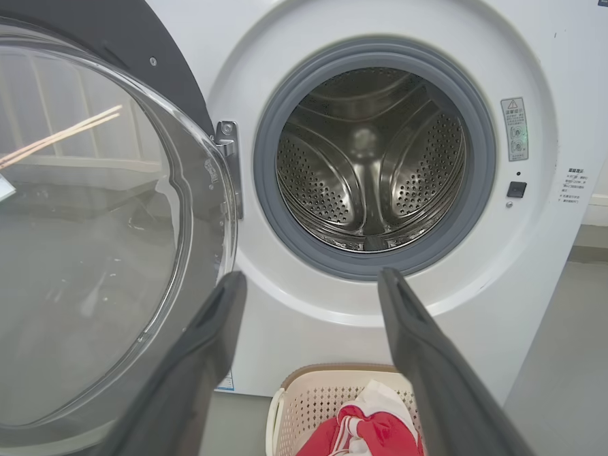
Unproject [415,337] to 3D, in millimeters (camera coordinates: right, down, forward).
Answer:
(24, 24, 70)

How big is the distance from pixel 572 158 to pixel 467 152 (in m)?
0.129

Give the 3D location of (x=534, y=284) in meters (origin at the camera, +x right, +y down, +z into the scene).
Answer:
(0.352, 0.087, 0.481)

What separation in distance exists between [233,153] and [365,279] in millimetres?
280

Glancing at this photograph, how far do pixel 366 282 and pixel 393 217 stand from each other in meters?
0.351

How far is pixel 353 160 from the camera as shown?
827 millimetres

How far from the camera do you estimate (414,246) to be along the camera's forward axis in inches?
20.37

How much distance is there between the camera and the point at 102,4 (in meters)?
0.273

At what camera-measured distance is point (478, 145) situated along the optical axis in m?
0.435

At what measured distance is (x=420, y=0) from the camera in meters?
0.385

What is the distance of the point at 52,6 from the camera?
0.239m

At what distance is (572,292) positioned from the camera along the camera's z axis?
1054mm

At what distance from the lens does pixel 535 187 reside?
1.456 ft

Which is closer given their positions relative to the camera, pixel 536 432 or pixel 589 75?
pixel 589 75

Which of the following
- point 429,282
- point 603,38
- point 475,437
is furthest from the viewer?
point 429,282

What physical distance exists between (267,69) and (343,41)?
0.102 meters

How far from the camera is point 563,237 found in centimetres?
44.7

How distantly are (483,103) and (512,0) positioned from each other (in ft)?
0.367

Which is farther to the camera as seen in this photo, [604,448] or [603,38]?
[604,448]

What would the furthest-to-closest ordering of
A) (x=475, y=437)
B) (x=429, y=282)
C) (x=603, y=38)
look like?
(x=429, y=282) → (x=603, y=38) → (x=475, y=437)

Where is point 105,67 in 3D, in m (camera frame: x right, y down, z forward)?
(-0.149, -0.121, 0.261)

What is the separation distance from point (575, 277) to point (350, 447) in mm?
1180
